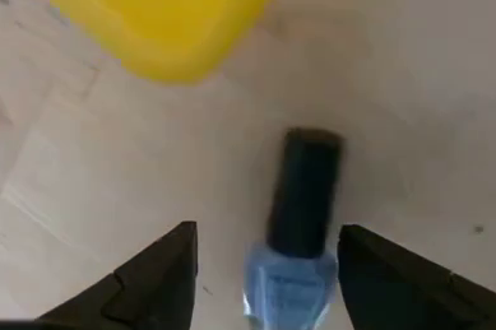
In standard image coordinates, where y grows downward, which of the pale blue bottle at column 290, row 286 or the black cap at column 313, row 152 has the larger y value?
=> the pale blue bottle
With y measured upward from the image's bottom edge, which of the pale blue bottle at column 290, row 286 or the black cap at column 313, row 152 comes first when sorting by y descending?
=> the black cap
